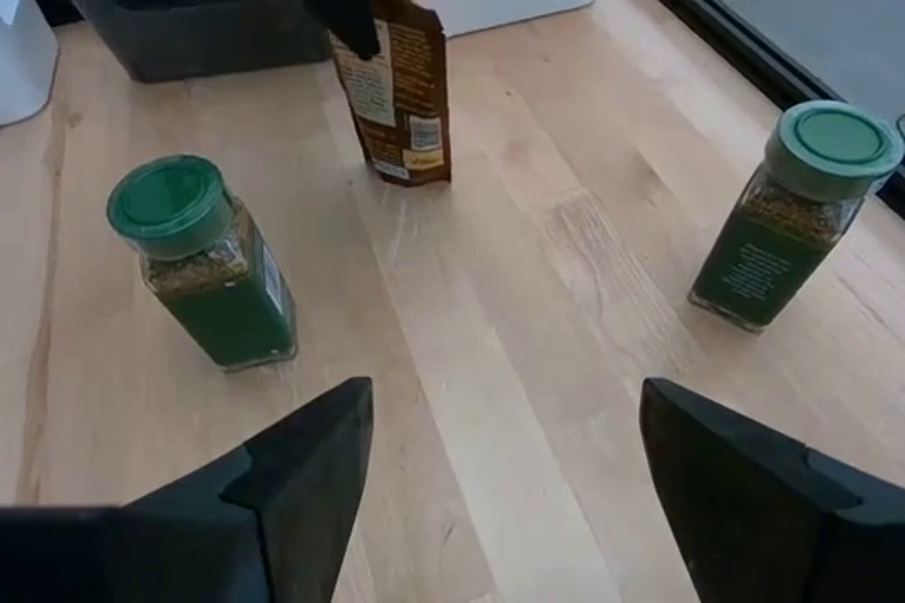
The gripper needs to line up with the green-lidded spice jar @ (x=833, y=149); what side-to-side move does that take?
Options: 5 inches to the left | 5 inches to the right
5 inches to the right
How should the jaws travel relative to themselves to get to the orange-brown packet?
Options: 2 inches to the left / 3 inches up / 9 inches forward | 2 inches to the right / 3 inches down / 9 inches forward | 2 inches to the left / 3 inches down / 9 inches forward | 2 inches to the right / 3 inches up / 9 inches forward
2 inches to the left / 3 inches up / 9 inches forward
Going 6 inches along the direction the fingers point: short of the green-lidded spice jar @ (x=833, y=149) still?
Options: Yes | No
No
